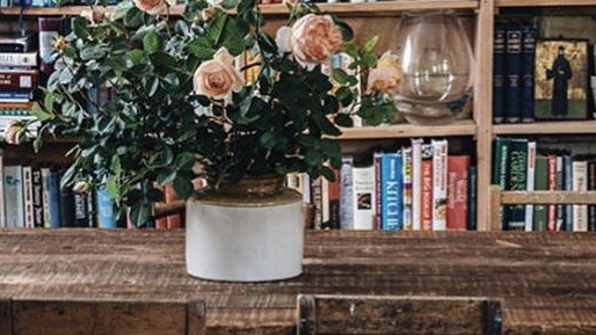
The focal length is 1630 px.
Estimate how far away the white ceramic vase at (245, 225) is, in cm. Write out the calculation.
Opposite edges: (184, 231), (305, 231)
Real span: about 22.3 cm
Span in the image = 305 - 184 = 121 px
Depth = focal length * real span / span in the image = 1630 * 22.3 / 121 = 300.4 cm
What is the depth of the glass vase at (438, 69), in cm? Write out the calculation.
Opposite edges: (432, 12), (432, 125)
Real span: about 30.5 cm
Span in the image = 125 - 12 = 113 px
Depth = focal length * real span / span in the image = 1630 * 30.5 / 113 = 440.0 cm
